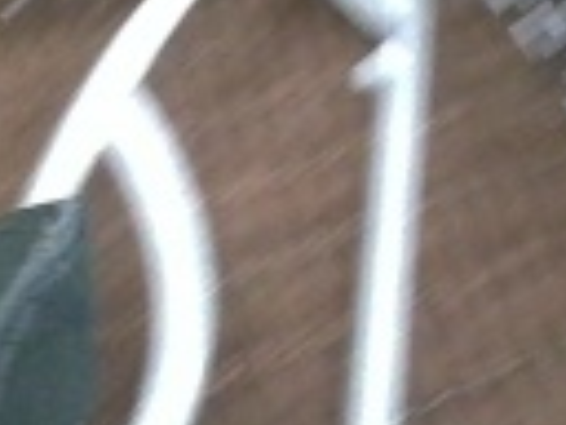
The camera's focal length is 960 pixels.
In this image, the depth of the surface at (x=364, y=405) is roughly 24.9 cm.
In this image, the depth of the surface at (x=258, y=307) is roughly 26.1 cm.
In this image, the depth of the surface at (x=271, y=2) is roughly 31.3 cm.
